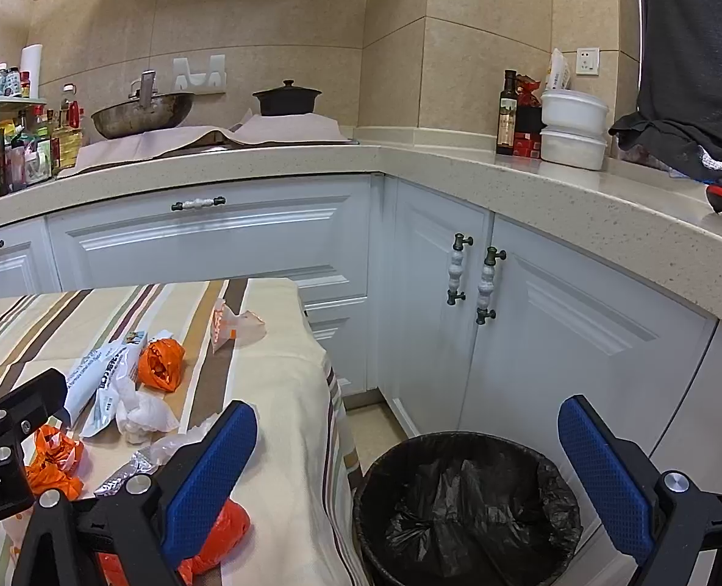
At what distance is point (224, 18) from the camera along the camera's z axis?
0.980 metres

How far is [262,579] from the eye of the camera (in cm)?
15.9

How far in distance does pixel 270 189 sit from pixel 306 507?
680 millimetres

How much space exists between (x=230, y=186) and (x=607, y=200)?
68.8cm

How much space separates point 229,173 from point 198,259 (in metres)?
0.201

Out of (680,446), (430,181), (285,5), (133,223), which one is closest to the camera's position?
(680,446)

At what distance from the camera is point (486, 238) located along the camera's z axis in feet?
1.691

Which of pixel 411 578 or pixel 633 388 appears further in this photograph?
pixel 411 578

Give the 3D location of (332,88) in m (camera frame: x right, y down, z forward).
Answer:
(-0.124, -0.745, 1.224)

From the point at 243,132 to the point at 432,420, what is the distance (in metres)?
0.806

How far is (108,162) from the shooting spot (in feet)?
2.319

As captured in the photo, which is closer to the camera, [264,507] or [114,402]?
[264,507]

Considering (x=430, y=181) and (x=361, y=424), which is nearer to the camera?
(x=430, y=181)

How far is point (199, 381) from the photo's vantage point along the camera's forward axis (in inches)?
12.72

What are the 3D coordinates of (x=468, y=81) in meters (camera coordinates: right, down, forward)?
(0.272, -0.574, 0.865)

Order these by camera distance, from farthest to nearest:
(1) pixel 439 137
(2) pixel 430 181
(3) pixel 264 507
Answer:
(1) pixel 439 137
(2) pixel 430 181
(3) pixel 264 507

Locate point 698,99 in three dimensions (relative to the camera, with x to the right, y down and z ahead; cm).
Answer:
(79.3, -48.8, 53.0)

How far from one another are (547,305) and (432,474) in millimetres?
285

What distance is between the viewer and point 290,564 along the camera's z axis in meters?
0.170

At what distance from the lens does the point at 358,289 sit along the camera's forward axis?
0.947m

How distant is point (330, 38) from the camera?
1135 millimetres

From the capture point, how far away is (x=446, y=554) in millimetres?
398

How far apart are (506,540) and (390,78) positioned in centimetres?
115.1
